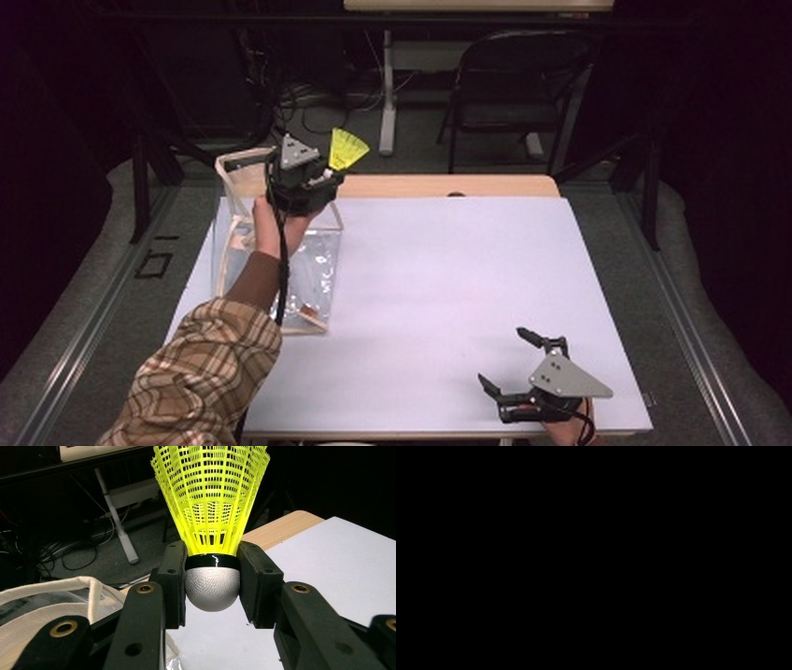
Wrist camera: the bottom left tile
How distant is the spot at (248, 474) from the yellow plastic shuttlecock at (212, 498)?
2.0 cm

Depth check: is the yellow plastic shuttlecock at (212, 498) in front of the spot at (7, 579) from the camera's point of view? Return a boolean.
true

am i right that the spot at (103, 462) is further from camera than the spot at (248, 474)
Return a boolean.
true

